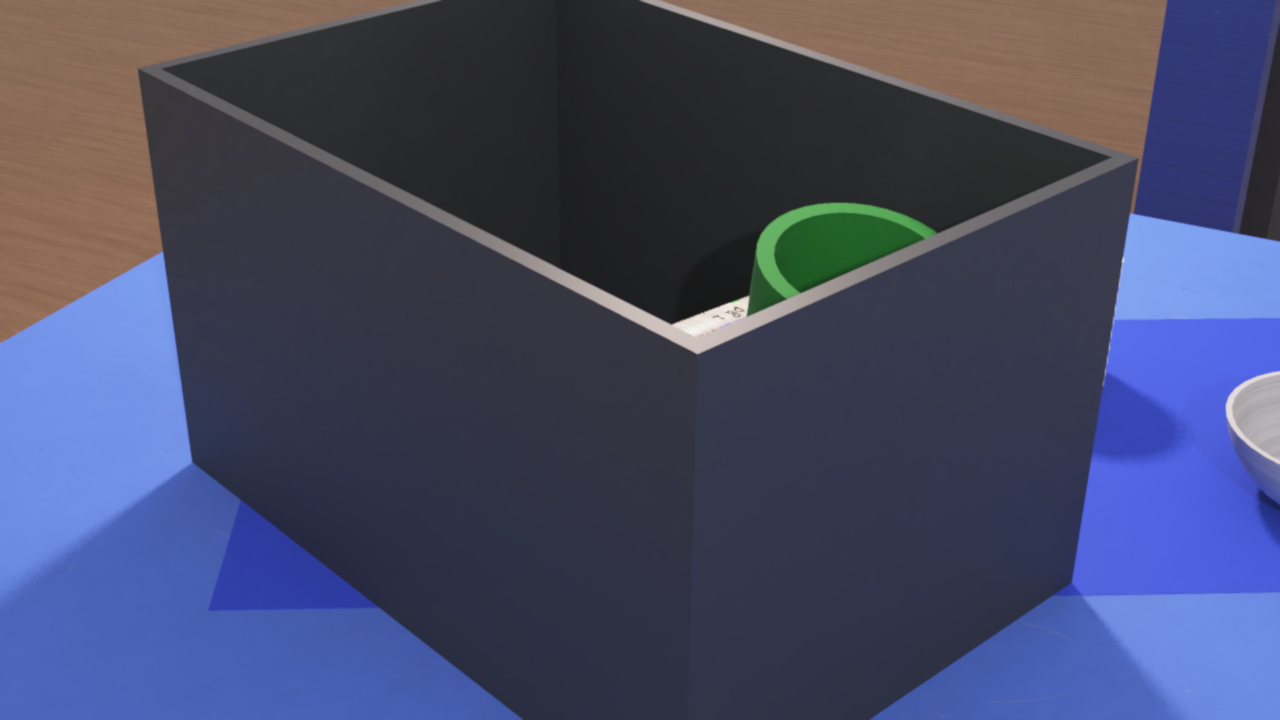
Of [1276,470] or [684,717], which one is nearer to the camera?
[684,717]

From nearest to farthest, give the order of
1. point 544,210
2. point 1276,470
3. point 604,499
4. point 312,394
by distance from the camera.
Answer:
point 604,499 < point 312,394 < point 1276,470 < point 544,210

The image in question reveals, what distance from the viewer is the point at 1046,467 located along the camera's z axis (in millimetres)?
772

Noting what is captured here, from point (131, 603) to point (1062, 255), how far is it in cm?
45.5

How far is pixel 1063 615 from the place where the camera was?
811 mm

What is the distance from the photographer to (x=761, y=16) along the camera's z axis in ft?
13.659

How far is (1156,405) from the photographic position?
98.3 cm

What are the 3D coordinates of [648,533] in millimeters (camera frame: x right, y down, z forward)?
(3, 63, 627)

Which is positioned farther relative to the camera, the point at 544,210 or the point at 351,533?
the point at 544,210

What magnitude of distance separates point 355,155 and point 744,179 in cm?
20.6

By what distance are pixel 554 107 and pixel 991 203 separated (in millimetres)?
309

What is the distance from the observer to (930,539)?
0.724 m

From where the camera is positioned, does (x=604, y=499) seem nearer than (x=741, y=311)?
Yes

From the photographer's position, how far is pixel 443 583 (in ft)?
2.481

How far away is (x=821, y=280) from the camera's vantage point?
2.633 ft

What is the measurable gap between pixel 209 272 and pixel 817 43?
329.0 centimetres

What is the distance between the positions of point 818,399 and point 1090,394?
0.200m

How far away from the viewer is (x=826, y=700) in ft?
2.340

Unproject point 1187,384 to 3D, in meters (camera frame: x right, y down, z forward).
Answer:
(0.319, 0.014, 1.005)

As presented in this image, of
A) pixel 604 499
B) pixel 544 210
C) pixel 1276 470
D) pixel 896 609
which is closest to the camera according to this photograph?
pixel 604 499

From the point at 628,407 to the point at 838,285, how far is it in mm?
87

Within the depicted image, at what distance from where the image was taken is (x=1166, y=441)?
0.949 meters

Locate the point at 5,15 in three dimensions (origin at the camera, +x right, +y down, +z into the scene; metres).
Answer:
(-1.518, -0.824, 4.124)
